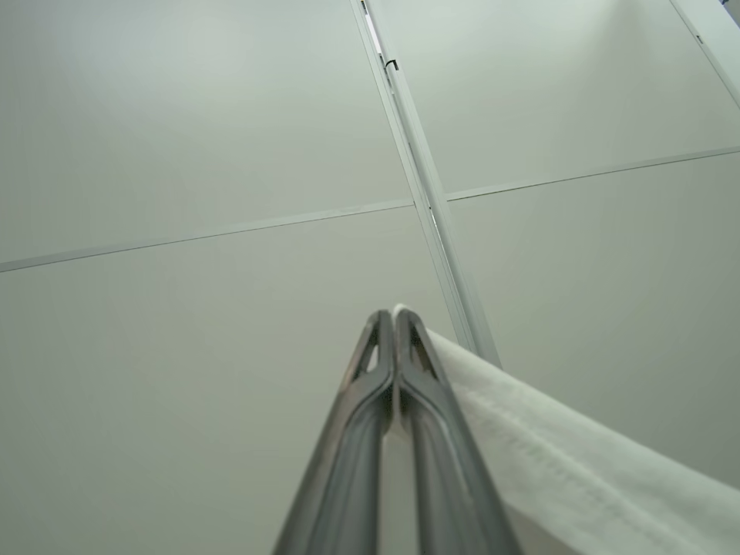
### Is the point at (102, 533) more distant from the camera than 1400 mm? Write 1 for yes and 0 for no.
0

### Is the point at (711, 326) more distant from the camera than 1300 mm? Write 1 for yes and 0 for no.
0

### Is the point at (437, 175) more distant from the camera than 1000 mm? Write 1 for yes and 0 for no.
0

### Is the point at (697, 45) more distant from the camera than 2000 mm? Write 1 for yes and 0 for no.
0

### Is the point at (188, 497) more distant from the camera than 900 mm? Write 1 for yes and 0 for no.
0

